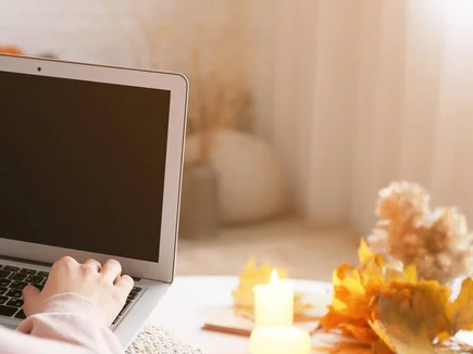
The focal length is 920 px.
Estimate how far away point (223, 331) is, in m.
1.366
